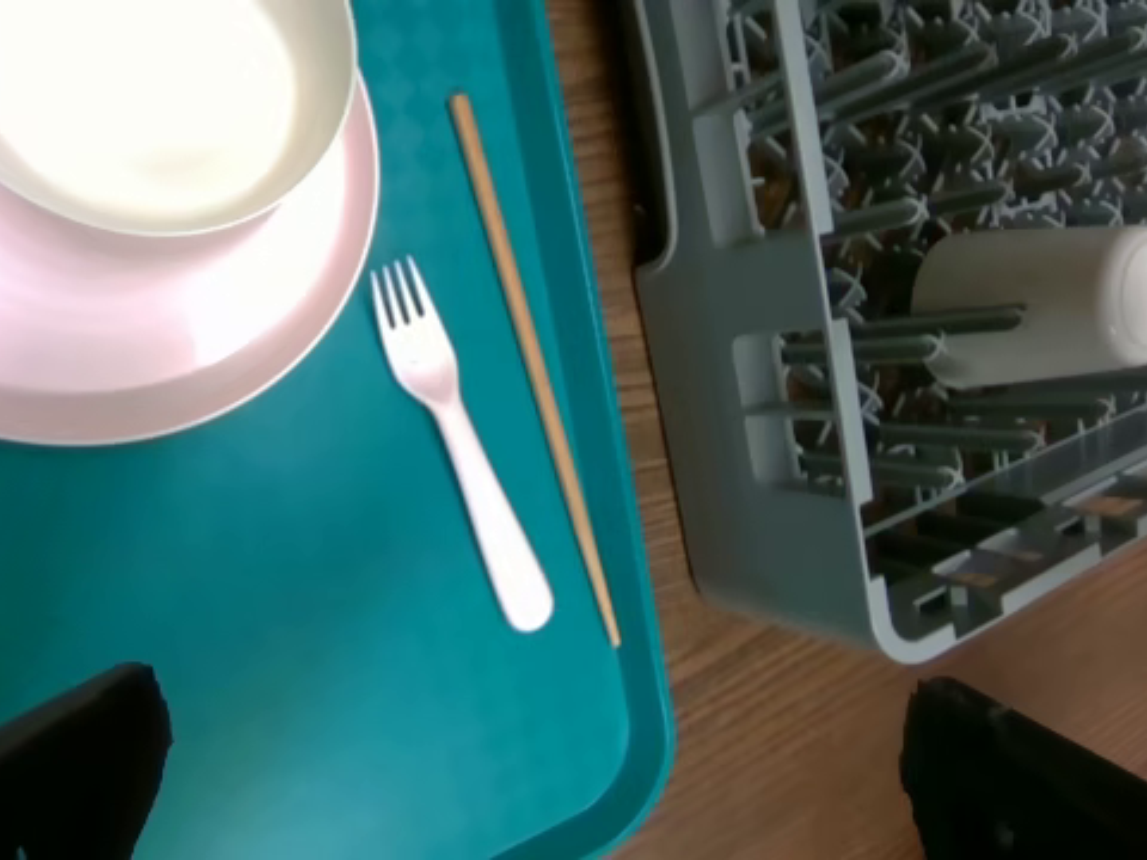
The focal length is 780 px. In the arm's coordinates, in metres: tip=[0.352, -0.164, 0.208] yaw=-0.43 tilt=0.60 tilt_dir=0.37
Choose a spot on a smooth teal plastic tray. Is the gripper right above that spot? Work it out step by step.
Smooth teal plastic tray: pixel (240, 553)
Where the gripper would land: (289, 499)
Gap right in the image ~ -0.018 m
Gap up in the image ~ -0.019 m
Image right, in the arm's axes = (cos(yaw), sin(yaw)) = (cos(-0.43), sin(-0.43)) = (0.909, -0.417)
Image up, in the arm's axes = (-sin(yaw), cos(yaw)) = (0.417, 0.909)
Move = gap right * image right + gap up * image up = -0.018 * (0.909, -0.417) + (-0.019) * (0.417, 0.909) = (-0.024, -0.010) m
Goal = tip + move = (0.352, -0.164) + (-0.024, -0.010) = (0.328, -0.174) m
Length of the move = sqrt((-0.024)**2 + (-0.010)**2) = 0.026 m
Lined up (within 0.02 m)? 0.026 >= 0.02, so no
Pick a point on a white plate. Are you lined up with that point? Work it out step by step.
White plate: pixel (44, 330)
Where the gripper would land: (289, 499)
Gap right in the image ~ -0.077 m
Gap up in the image ~ 0.058 m
Image right, in the arm's axes = (cos(yaw), sin(yaw)) = (cos(-0.43), sin(-0.43)) = (0.909, -0.417)
Image up, in the arm's axes = (-sin(yaw), cos(yaw)) = (0.417, 0.909)
Move = gap right * image right + gap up * image up = -0.077 * (0.909, -0.417) + 0.058 * (0.417, 0.909) = (-0.046, 0.085) m
Goal = tip + move = (0.352, -0.164) + (-0.046, 0.085) = (0.306, -0.079) m
Length of the move = sqrt((-0.046)**2 + 0.085**2) = 0.097 m
Lined up (within 0.02 m)? 0.097 >= 0.02, so no
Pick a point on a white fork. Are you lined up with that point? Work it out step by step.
White fork: pixel (421, 354)
Where the gripper would land: (289, 499)
Gap right in the image ~ 0.048 m
Gap up in the image ~ 0.054 m
Image right, in the arm's axes = (cos(yaw), sin(yaw)) = (cos(-0.43), sin(-0.43)) = (0.909, -0.417)
Image up, in the arm's axes = (-sin(yaw), cos(yaw)) = (0.417, 0.909)
Move = gap right * image right + gap up * image up = 0.048 * (0.909, -0.417) + 0.054 * (0.417, 0.909) = (0.066, 0.029) m
Goal = tip + move = (0.352, -0.164) + (0.066, 0.029) = (0.418, -0.135) m
Length of the move = sqrt(0.066**2 + 0.029**2) = 0.072 m
Lined up (within 0.02 m)? 0.072 >= 0.02, so no
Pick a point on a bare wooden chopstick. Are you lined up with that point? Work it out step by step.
Bare wooden chopstick: pixel (464, 115)
Where the gripper would land: (289, 499)
Gap right in the image ~ 0.064 m
Gap up in the image ~ 0.147 m
Image right, in the arm's axes = (cos(yaw), sin(yaw)) = (cos(-0.43), sin(-0.43)) = (0.909, -0.417)
Image up, in the arm's axes = (-sin(yaw), cos(yaw)) = (0.417, 0.909)
Move = gap right * image right + gap up * image up = 0.064 * (0.909, -0.417) + 0.147 * (0.417, 0.909) = (0.119, 0.107) m
Goal = tip + move = (0.352, -0.164) + (0.119, 0.107) = (0.471, -0.057) m
Length of the move = sqrt(0.119**2 + 0.107**2) = 0.160 m
Lined up (within 0.02 m)? 0.160 >= 0.02, so no
